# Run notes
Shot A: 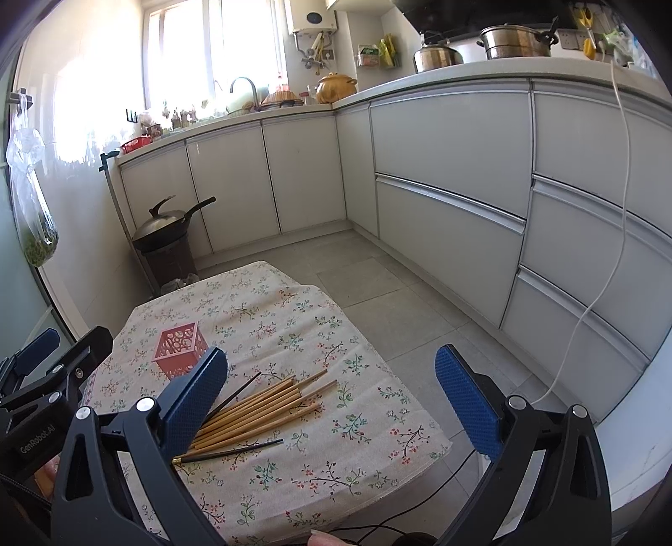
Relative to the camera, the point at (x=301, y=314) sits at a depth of 52.3 cm.
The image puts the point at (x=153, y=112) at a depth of 124.5 cm.
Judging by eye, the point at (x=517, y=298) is 53.6 cm from the camera.
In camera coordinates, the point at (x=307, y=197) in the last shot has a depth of 140.0 cm.
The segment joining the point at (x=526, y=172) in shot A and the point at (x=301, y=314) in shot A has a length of 58.3 cm.
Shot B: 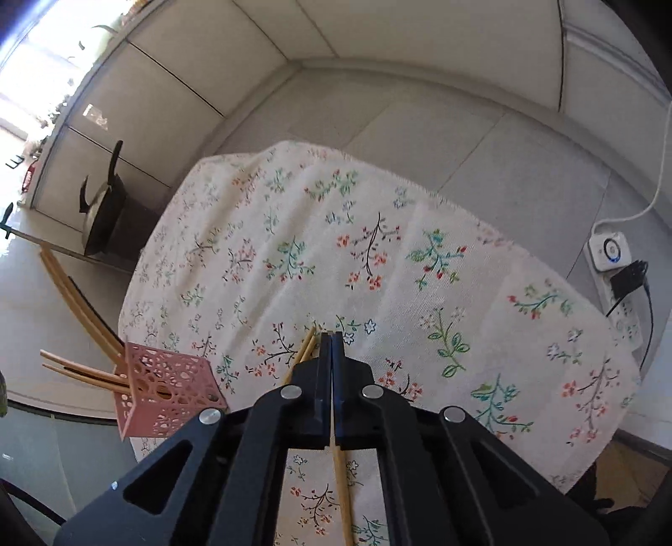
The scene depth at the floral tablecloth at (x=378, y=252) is 19.2 cm.
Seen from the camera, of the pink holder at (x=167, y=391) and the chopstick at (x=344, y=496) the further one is the pink holder.
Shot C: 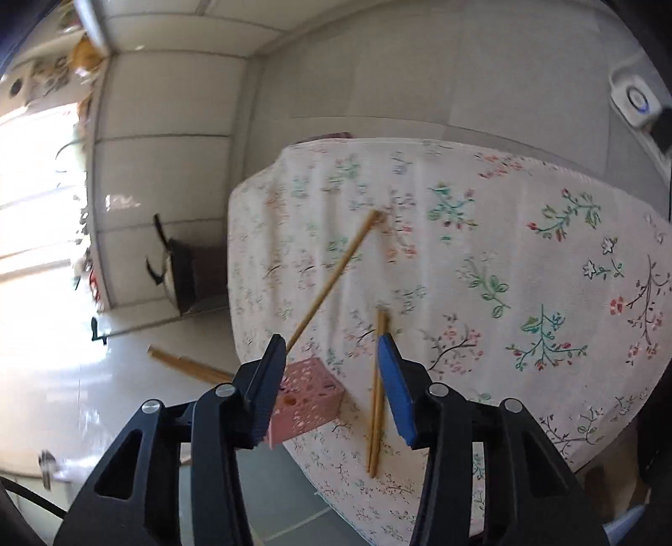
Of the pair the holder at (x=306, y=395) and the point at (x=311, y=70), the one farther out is the point at (x=311, y=70).
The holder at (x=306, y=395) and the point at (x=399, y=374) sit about 22.4 cm from each other.
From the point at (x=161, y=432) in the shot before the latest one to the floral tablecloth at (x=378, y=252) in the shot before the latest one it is 26.2 cm.
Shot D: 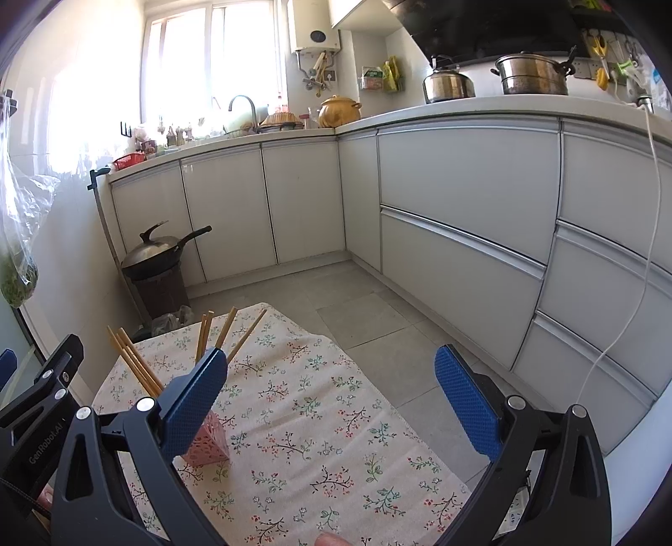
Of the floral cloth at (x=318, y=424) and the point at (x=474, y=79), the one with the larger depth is the point at (x=474, y=79).
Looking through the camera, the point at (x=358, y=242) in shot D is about 133.6 cm away.
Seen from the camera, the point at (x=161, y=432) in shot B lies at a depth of 17.6 cm.
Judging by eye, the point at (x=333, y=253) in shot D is 150.2 cm from the camera.
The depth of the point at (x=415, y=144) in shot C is 17.9 cm.
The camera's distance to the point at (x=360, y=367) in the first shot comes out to 38.8 cm.
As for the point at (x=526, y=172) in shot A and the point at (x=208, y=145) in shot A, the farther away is the point at (x=208, y=145) in shot A.
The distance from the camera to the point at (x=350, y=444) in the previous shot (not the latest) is 30.4 cm.
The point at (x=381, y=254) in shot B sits 19.0 cm from the camera.
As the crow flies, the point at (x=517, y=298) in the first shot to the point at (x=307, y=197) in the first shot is 117.1 cm.
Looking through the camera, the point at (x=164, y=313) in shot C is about 106.0 cm away.
